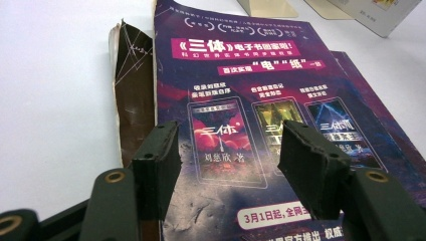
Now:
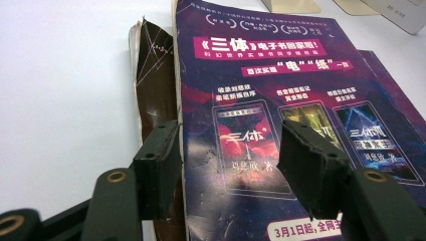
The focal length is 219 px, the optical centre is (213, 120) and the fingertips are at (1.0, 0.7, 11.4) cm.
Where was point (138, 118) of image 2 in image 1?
[116, 116]
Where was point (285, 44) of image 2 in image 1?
[261, 45]
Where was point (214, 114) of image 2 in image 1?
[189, 110]
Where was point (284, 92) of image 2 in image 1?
[258, 89]
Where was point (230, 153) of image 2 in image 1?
[204, 145]
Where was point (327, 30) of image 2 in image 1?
[301, 32]
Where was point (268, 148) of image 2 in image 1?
[241, 140]
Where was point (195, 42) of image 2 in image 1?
[173, 43]
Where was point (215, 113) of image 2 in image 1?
[190, 109]
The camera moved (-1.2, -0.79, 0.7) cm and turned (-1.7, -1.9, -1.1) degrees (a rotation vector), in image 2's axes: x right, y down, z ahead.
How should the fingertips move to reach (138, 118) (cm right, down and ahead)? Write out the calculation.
Same point in image 1: (116, 116)
Lens distortion: small
Corrected for the turn = (116, 116) rotated by (1.7, 1.9, 1.1) degrees = (125, 108)
Shift in x = 125 − 138 = -13 px
Pixels from centre = 125 − 213 = -88 px
Depth = (focal length × move right − pixels from centre × move ahead) ÷ shift = (219 × (-1.2) − (-88) × 0.7) ÷ (-13) = (-262.8 − (-61.6)) ÷ (-13) = -201.2 ÷ (-13) = 15.5 cm
Right of the camera = (x − centre x) × depth ÷ focal length = (138 − 213) × 15.5 ÷ 219 = -5.3 cm
Down from the camera = (y − centre y) × depth ÷ focal length = (118 − 120) × 15.5 ÷ 219 = -0.1 cm
From the fingertips = (right, down, depth) − fingertips = (-5.3, -0.1, 15.5) − (1.0, 0.7, 11.4) = (-6.3, -0.8, 4.1) cm
If I closed now, would that point be between the fingertips? no
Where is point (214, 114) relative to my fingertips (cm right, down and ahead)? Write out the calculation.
Same point in image 1: (189, 110)
Lens distortion: small
Corrected for the turn = (189, 110) rotated by (1.7, 1.9, 1.1) degrees = (197, 103)
Shift in x = 197 − 214 = -17 px
Pixels from centre = 197 − 213 = -16 px
Depth = (focal length × move right − pixels from centre × move ahead) ÷ shift = (219 × (-1.2) − (-16) × 0.7) ÷ (-17) = (-262.8 − (-11.2)) ÷ (-17) = -251.6 ÷ (-17) = 14.8 cm
Right of the camera = (x − centre x) × depth ÷ focal length = (214 − 213) × 14.8 ÷ 219 = 0.1 cm
Down from the camera = (y − centre y) × depth ÷ focal length = (114 − 120) × 14.8 ÷ 219 = -0.4 cm
From the fingertips = (right, down, depth) − fingertips = (0.1, -0.4, 14.8) − (1.0, 0.7, 11.4) = (-0.9, -1.1, 3.4) cm
If I closed now, would that point be between the fingertips? no
